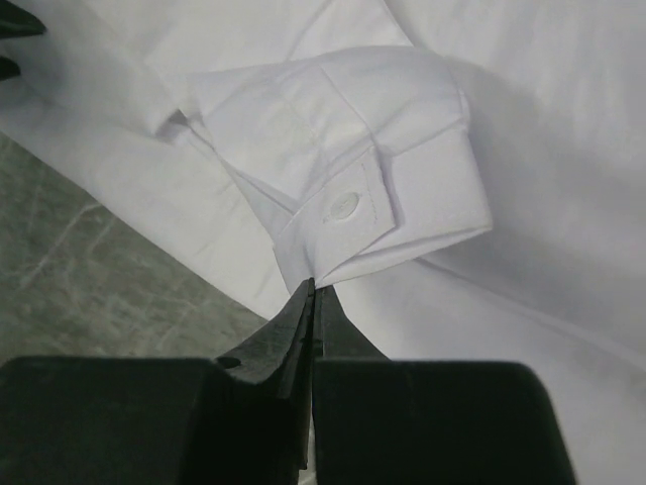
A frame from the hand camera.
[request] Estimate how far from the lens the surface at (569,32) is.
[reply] Approx. 0.234 m.
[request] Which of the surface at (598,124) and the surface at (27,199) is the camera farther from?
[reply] The surface at (27,199).
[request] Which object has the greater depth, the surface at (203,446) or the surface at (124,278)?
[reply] The surface at (124,278).
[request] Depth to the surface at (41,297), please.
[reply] Approx. 0.360 m.
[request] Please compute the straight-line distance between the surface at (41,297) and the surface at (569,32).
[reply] Approx. 0.462 m.
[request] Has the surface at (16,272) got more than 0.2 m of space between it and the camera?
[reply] Yep.
